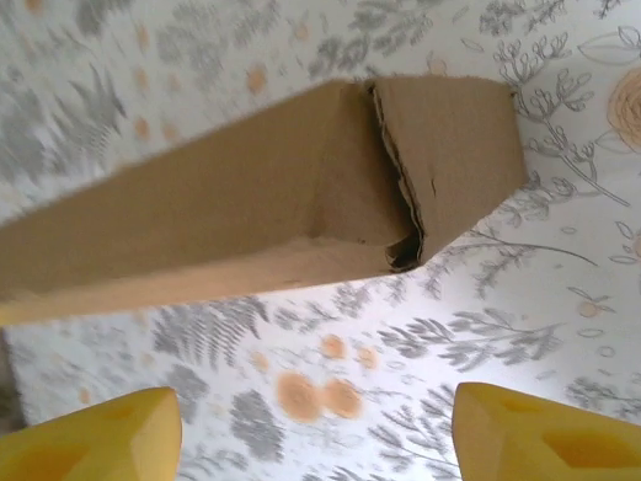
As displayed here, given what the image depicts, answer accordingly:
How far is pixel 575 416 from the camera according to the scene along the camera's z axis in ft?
0.250

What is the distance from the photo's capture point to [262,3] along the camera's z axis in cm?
32.7

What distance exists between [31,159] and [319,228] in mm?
554

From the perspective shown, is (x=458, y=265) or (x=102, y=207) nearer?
(x=102, y=207)

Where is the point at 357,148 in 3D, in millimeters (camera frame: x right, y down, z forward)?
(9, -22, 115)

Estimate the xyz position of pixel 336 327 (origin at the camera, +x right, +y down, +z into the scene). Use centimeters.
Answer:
(1.1, 6.1, 33.9)

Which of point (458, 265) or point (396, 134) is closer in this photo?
point (396, 134)

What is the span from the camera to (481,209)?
0.173 meters

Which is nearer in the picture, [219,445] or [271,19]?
[271,19]

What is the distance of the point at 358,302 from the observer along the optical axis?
32.6 centimetres

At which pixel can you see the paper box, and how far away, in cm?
[222, 208], 12.7 cm

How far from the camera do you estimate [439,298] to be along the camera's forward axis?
0.293m

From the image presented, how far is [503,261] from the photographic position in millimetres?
268

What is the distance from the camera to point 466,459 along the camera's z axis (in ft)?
0.294

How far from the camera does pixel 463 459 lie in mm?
92

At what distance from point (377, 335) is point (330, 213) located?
229 mm

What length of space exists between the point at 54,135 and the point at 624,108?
514 mm

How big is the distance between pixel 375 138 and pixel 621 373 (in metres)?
0.209
